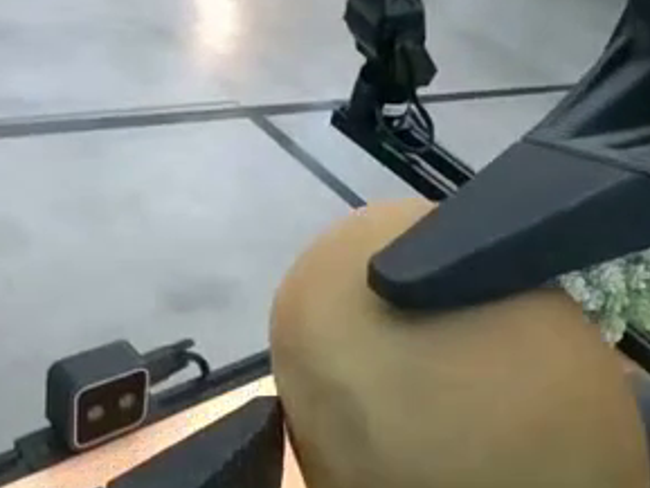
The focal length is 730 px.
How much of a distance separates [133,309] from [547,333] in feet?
5.936

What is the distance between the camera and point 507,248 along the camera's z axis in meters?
0.093

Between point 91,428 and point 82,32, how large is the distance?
2895 mm

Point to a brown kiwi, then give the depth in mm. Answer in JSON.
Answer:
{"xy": [459, 432], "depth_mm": 87}

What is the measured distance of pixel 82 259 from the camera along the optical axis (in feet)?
6.332

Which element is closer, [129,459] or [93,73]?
[129,459]

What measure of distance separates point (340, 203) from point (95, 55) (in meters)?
1.138

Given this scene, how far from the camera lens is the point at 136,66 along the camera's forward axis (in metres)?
2.926

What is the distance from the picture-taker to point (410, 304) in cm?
9.4

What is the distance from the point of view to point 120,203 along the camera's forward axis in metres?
2.177

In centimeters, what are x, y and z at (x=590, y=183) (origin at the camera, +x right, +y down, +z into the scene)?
(3.5, -0.8, 9.4)

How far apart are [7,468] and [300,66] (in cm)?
313.9

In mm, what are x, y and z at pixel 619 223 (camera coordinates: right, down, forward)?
(39, -3, 93)

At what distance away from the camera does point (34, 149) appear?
89.80 inches

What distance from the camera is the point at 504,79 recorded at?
3.555 m

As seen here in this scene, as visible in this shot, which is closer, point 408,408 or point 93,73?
point 408,408

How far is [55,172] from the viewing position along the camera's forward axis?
2.213 m
